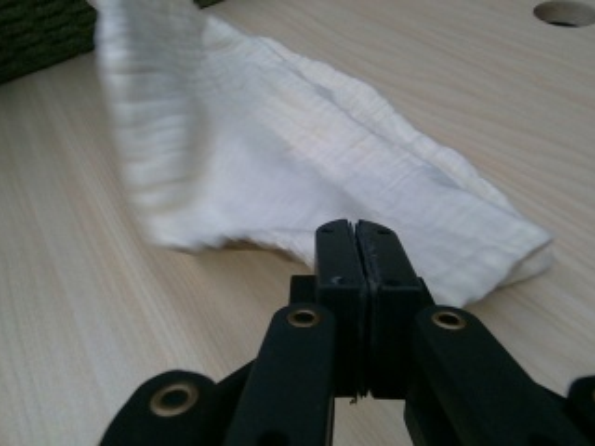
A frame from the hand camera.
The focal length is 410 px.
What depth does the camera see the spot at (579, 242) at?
18.5 centimeters

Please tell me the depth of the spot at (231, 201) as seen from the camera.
20.7 centimeters

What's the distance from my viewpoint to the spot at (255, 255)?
20.1 centimeters

